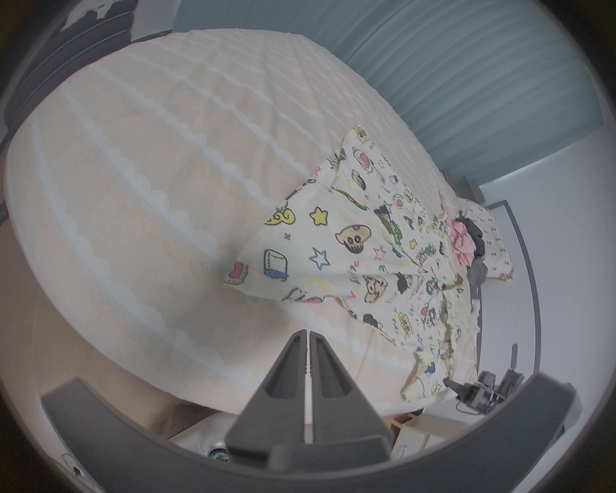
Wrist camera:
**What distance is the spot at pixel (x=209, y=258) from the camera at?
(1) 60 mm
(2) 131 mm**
2

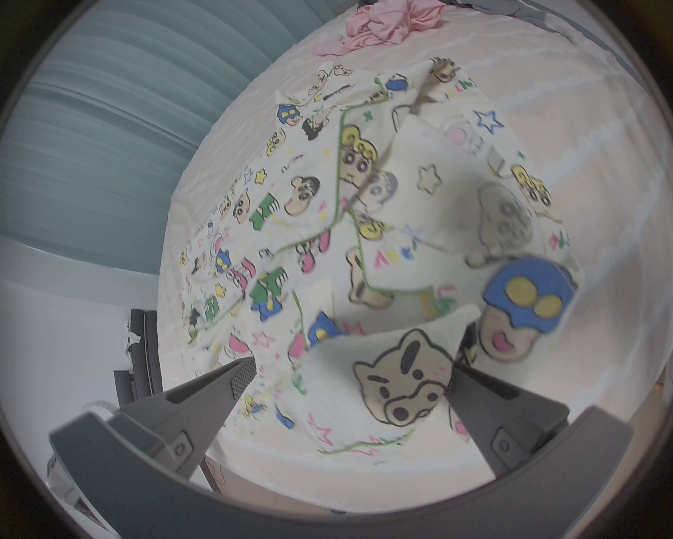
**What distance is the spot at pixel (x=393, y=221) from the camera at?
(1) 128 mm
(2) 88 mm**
1

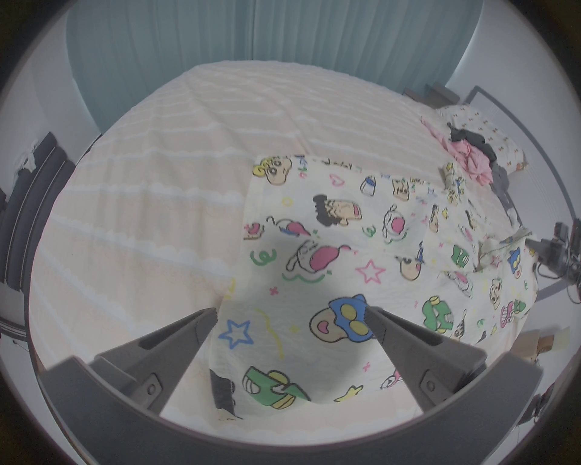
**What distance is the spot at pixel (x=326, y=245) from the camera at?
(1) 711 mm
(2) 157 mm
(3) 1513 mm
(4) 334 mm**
2

